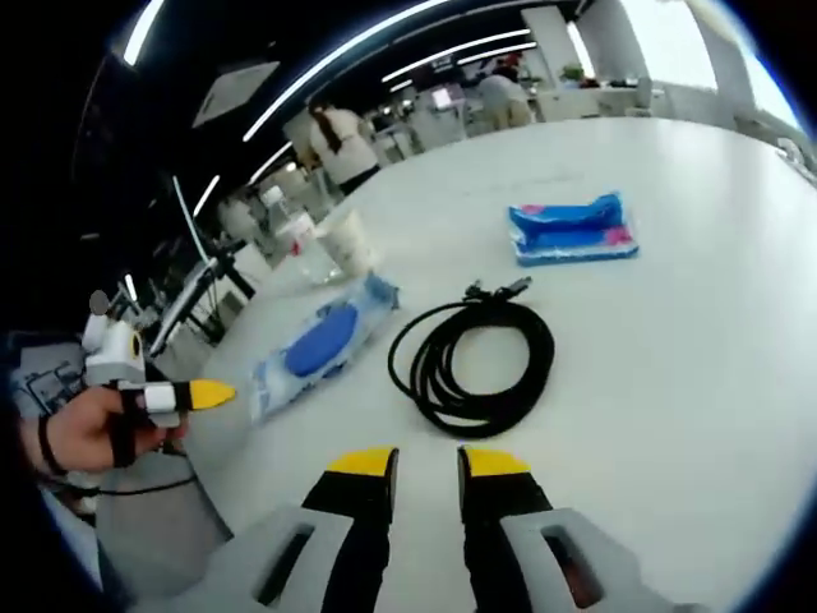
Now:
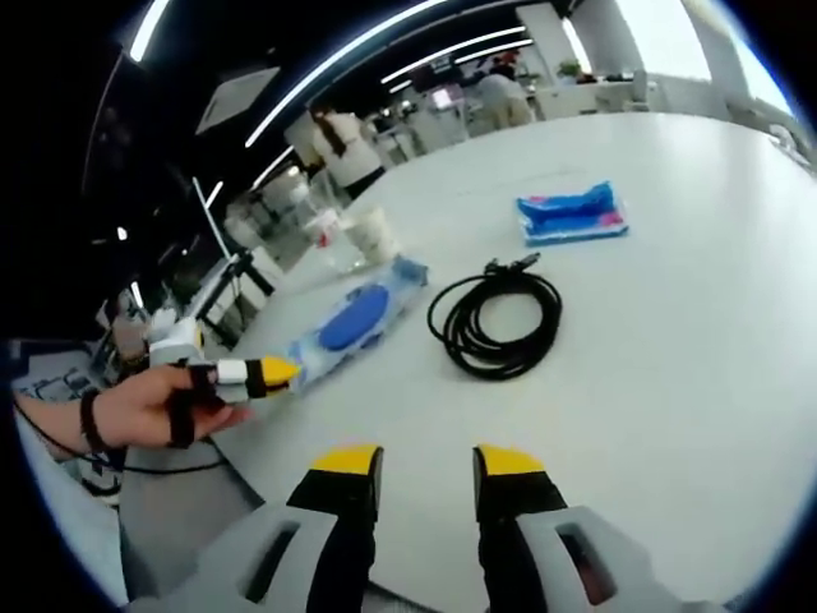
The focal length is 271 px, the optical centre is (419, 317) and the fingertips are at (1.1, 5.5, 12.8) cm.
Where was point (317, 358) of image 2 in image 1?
[281, 383]
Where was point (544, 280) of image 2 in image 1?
[533, 312]
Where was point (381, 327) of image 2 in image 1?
[345, 356]
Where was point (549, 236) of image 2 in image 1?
[544, 255]
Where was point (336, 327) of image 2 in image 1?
[302, 348]
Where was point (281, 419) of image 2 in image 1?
[246, 444]
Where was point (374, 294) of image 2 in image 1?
[344, 313]
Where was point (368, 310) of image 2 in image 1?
[335, 333]
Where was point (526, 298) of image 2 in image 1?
[511, 332]
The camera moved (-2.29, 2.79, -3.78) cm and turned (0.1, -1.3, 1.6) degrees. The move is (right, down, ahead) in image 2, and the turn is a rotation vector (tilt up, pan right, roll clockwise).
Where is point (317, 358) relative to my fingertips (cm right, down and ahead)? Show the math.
Match in image 1: (281, 383)
Lens distortion: too large to triangulate
Depth by eye ≈ 31.6 cm
Right of the camera ≈ -12.7 cm
Down from the camera ≈ 5.0 cm
From the fingertips = (right, down, depth) - fingertips = (-12.7, 5.0, 31.6) - (1.1, 5.5, 12.8) = (-13.8, -0.5, 18.8) cm
Between the fingers? no
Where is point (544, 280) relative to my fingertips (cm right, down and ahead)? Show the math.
Match in image 1: (533, 312)
Lens distortion: too large to triangulate
Depth by eye ≈ 21.6 cm
Right of the camera ≈ 10.8 cm
Down from the camera ≈ -3.2 cm
From the fingertips = (right, down, depth) - fingertips = (10.8, -3.2, 21.6) - (1.1, 5.5, 12.8) = (9.7, -8.7, 8.8) cm
Between the fingers? no
